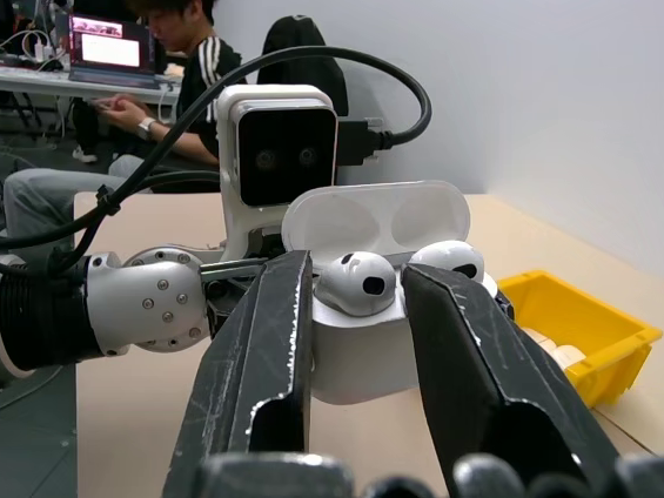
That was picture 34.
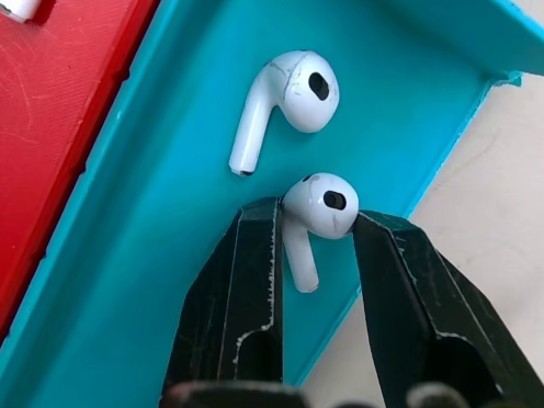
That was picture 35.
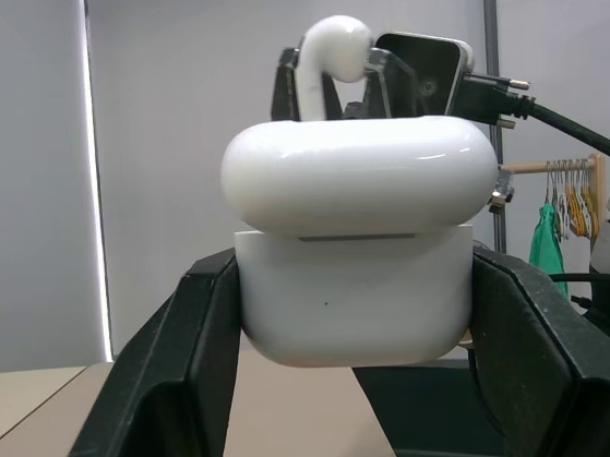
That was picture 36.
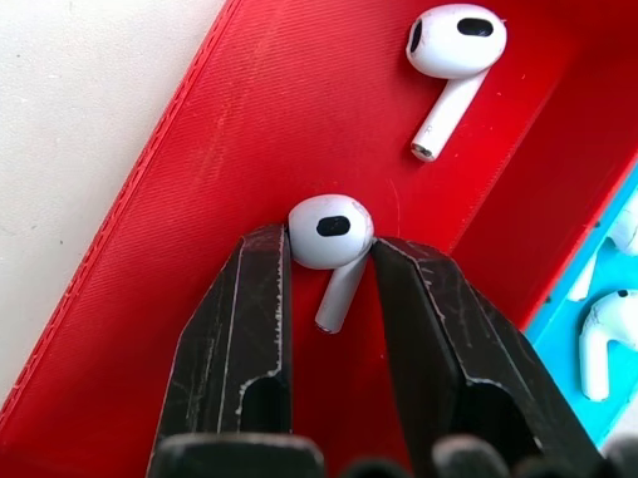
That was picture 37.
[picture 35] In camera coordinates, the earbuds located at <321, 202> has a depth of 9cm.
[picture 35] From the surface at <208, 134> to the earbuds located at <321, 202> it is 3cm.
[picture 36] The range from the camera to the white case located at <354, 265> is 9cm.
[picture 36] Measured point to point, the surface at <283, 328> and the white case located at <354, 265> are 2cm apart.
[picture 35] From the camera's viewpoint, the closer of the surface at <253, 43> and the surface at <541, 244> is the surface at <253, 43>.
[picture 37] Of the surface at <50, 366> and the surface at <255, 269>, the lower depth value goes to the surface at <255, 269>.
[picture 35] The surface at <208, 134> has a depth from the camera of 10cm.
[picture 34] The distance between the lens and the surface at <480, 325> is 7cm.
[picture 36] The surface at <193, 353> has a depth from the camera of 6cm.
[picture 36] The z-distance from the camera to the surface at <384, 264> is 9cm.
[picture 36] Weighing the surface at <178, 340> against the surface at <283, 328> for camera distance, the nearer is the surface at <178, 340>.
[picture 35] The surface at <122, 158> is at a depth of 9cm.
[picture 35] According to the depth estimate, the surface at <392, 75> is 10cm from the camera.
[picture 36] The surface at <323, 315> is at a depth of 9cm.
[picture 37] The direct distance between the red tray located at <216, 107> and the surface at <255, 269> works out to 4cm.
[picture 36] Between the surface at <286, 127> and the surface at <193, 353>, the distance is 4cm.
